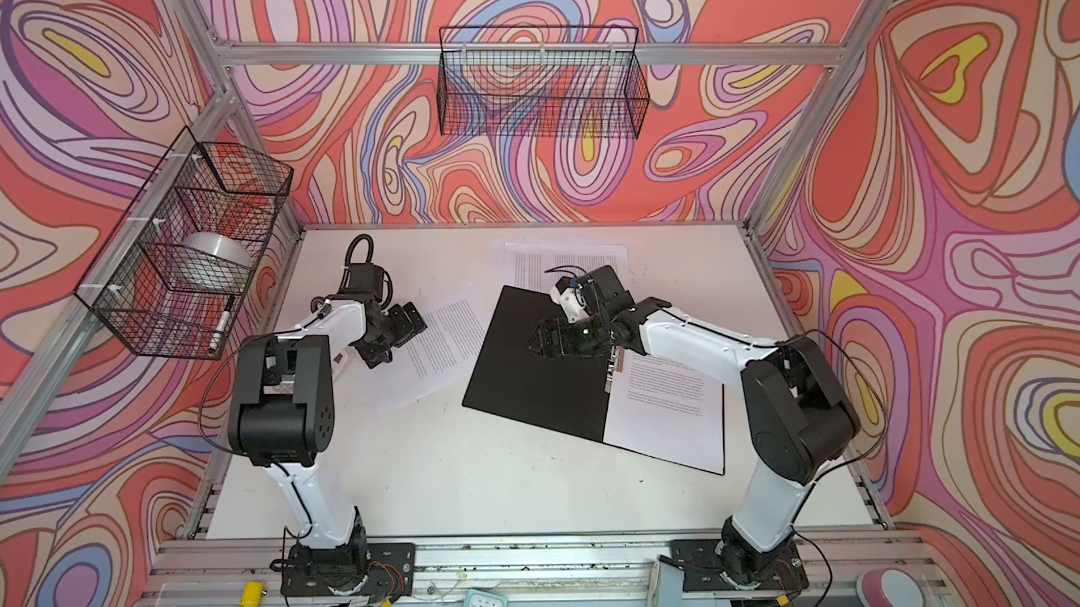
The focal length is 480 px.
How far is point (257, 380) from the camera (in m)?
0.510
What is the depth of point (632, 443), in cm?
87.4
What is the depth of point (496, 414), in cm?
91.3
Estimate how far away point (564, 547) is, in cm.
78.3
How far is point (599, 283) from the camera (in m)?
0.756
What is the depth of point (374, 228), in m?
1.269
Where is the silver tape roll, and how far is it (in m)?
(219, 260), 0.708 m
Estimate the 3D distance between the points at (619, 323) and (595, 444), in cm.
29.4
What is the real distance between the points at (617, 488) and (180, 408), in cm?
77.5
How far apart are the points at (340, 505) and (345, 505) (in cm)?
2.0
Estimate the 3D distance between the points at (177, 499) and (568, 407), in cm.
69.7
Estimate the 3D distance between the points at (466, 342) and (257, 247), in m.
0.443
